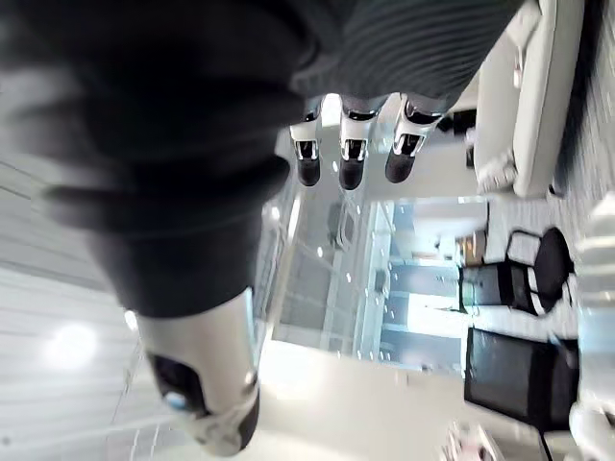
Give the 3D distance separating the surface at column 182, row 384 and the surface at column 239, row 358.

1.5 cm

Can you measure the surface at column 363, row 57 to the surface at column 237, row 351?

8.3 cm

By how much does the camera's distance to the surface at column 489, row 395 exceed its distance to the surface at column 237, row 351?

129.2 cm

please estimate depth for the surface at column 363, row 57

7.4 cm

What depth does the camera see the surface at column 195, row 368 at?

7.3 cm

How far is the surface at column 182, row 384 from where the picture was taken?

7.4 cm

